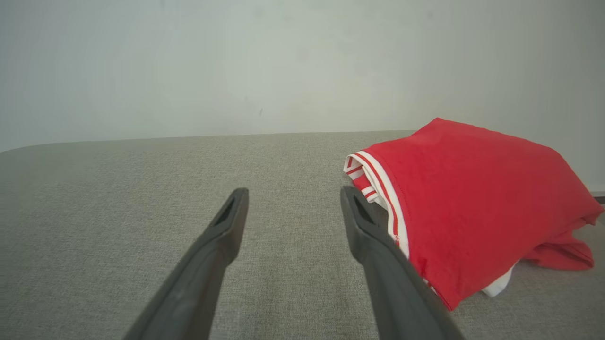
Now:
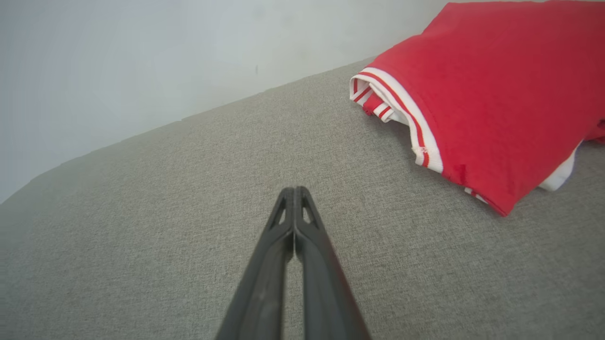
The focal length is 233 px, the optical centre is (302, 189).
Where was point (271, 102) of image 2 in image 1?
[272, 150]
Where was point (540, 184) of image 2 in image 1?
[482, 289]
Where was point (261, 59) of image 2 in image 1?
[271, 104]
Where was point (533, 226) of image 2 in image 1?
[471, 324]
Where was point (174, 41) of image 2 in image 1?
[196, 66]
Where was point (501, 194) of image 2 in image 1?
[450, 291]
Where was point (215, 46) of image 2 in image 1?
[233, 81]
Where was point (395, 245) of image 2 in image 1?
[359, 317]
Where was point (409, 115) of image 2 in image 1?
[390, 204]
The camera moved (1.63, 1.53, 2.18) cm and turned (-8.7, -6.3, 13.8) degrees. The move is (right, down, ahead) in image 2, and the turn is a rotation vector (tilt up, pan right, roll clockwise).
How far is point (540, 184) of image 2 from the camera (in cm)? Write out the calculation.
Same point in image 1: (482, 289)
Lens distortion: too large to triangulate
Depth by eye ≈ 12.8 cm
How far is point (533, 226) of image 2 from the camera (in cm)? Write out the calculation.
Same point in image 1: (471, 324)
Lens distortion: too large to triangulate
Depth by eye ≈ 12.4 cm
